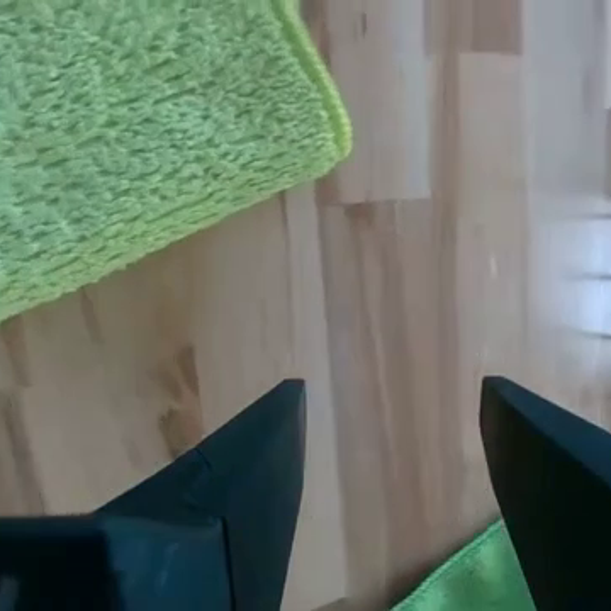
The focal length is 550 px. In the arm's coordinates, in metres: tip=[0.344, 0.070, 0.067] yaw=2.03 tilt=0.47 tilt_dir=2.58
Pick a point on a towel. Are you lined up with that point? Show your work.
Towel: at (17, 170)
Spot straight below the gripper: (285, 337)
Gap right in the image ≈ -0.071 m
Gap up in the image ≈ 0.048 m
Image right, in the arm's axes = (cos(yaw), sin(yaw)) = (cos(2.03), sin(2.03)) = (-0.443, 0.896)
Image up, in the arm's axes = (-sin(yaw), cos(yaw)) = (-0.896, -0.443)
Move = gap right × image right + gap up × image up = -0.071 × (-0.443, 0.896) + 0.048 × (-0.896, -0.443) = (-0.012, -0.085) m
Goal = tip + move = (0.344, 0.070) + (-0.012, -0.085) = (0.332, -0.015) m
Length of the move = √((-0.012)² + (-0.085)²) = 0.086 m
Lined up (within 0.02 m)? 0.086 ≥ 0.02, so no
